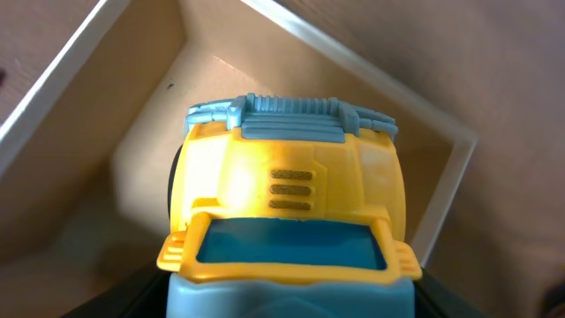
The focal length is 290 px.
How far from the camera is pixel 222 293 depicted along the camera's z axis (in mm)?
55

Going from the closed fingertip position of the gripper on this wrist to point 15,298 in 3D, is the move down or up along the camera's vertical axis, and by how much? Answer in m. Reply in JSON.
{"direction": "down", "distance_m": 0.058}

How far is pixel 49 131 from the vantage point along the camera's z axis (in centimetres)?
13.2

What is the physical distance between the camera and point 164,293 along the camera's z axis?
67mm

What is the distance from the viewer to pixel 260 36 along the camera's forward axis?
157mm

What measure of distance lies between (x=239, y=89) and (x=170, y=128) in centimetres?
6.1

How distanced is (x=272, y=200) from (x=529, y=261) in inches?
12.92

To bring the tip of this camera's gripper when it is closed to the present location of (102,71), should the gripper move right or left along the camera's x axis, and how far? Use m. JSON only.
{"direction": "left", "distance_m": 0.089}

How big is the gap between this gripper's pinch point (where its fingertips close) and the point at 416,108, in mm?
108

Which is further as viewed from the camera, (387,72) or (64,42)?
(387,72)

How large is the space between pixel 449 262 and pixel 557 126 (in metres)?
0.187

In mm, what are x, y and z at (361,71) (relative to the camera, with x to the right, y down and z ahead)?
(41, -44, 144)

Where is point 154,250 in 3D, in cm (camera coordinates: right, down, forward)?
(-9.2, 6.8, 20.9)

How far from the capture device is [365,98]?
0.160 metres

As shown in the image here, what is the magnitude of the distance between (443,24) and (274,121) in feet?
0.910

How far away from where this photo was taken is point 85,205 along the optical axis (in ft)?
0.661

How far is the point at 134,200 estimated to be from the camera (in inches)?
8.21

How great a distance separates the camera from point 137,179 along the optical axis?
210 mm

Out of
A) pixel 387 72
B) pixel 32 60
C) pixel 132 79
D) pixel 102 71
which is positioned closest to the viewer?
pixel 102 71

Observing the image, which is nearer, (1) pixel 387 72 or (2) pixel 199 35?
(2) pixel 199 35

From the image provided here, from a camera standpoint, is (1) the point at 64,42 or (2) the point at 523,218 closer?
(1) the point at 64,42

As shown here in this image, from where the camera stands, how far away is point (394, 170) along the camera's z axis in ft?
0.248

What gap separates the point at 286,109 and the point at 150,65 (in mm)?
140

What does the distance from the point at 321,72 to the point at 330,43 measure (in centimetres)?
2.1

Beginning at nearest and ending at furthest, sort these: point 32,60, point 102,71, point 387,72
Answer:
point 102,71 → point 32,60 → point 387,72

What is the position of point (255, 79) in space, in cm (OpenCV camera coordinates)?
(-1.9, -6.2, 22.8)

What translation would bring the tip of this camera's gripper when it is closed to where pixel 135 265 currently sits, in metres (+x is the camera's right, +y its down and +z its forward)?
(-0.104, 0.043, 0.111)
